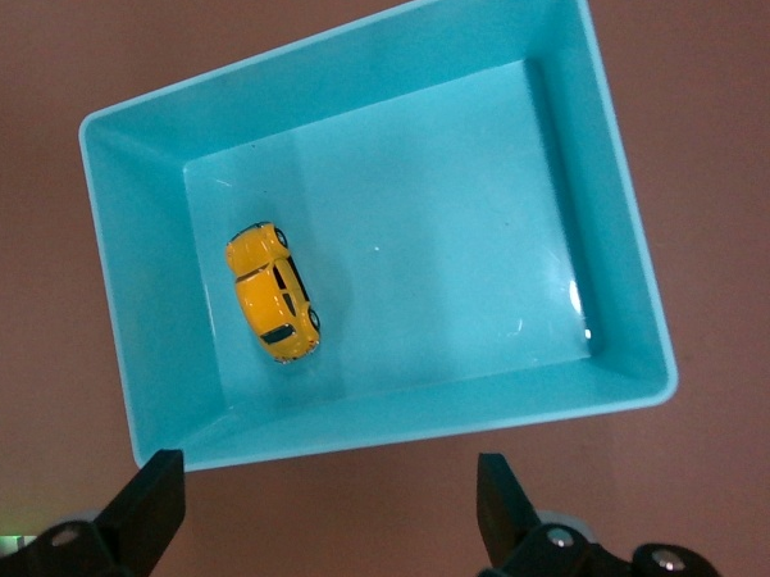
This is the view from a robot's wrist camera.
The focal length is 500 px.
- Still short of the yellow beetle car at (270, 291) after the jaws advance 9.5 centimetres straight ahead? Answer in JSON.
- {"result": true}
